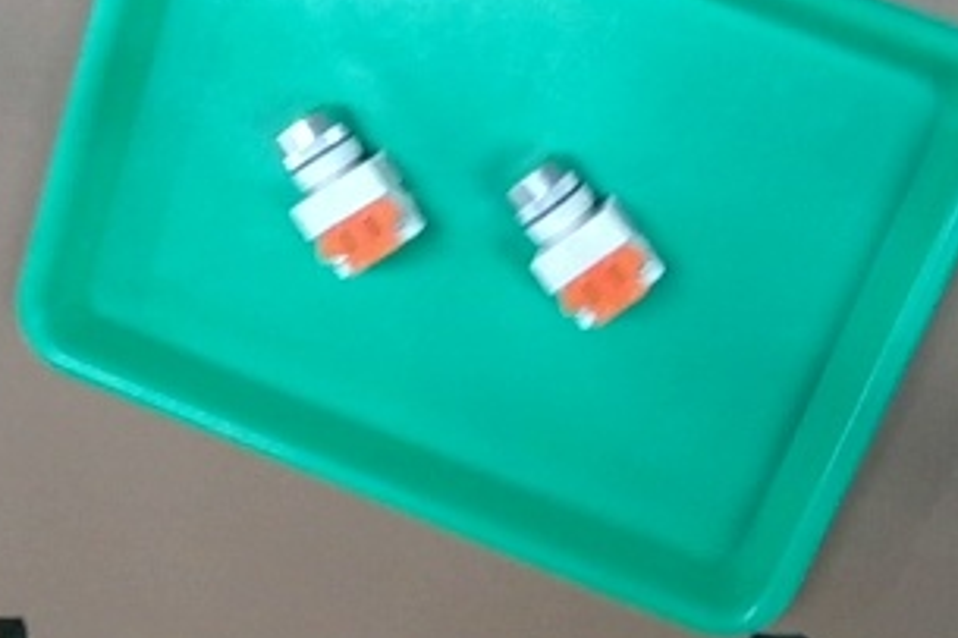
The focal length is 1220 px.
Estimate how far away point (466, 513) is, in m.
0.495
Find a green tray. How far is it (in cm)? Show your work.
Position in the image: (793, 133)
Edge pixels: (82, 56), (905, 357)
Span in pixels = √((905 − 82)² + (357 − 56)²) = 876 px
Actual span ≈ 33.4 cm
Distance from the camera = focal length × actual span / span in pixels = 1220 × 33.4 / 876 = 46.5 cm
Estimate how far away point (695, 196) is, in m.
0.474
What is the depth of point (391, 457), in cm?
50.6
